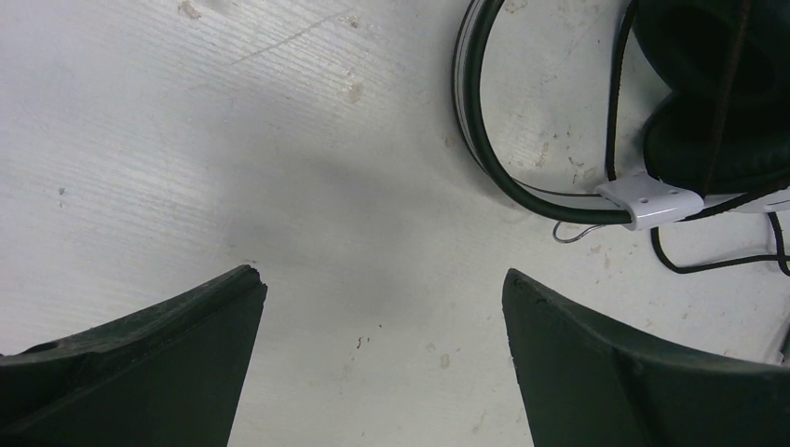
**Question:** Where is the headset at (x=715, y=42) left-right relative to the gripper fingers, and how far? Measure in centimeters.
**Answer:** right 17.3 centimeters

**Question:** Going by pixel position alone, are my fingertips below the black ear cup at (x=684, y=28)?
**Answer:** yes

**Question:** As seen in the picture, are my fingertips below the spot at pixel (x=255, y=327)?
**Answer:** no

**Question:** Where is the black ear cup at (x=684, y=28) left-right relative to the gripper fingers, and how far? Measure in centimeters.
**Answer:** right 15.7 centimeters

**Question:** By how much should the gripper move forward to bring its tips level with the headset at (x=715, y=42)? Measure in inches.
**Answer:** around 5.1 inches

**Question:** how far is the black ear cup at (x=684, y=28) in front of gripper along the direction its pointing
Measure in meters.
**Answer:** around 0.135 meters

